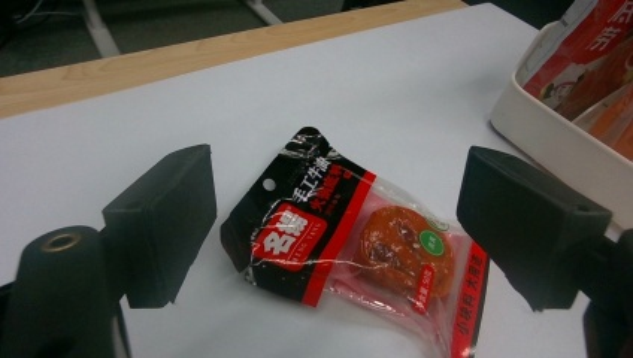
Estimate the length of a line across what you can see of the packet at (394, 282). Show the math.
Real size ~ 15.4 cm
Edges: (253, 185), (475, 338)
Size in the image = sqrt((475 - 253)**2 + (338 - 185)**2) = 270 px
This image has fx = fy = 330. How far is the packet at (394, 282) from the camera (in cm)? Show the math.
Depth = focal length * real size / size in the image = 330 * 15.4 / 270 = 18.8 cm
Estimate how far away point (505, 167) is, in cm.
8.6
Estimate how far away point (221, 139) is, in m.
0.244
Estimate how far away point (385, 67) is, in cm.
34.9
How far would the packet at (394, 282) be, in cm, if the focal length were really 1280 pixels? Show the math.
Depth = focal length * real size / size in the image = 1280 * 15.4 / 270 = 73.0 cm
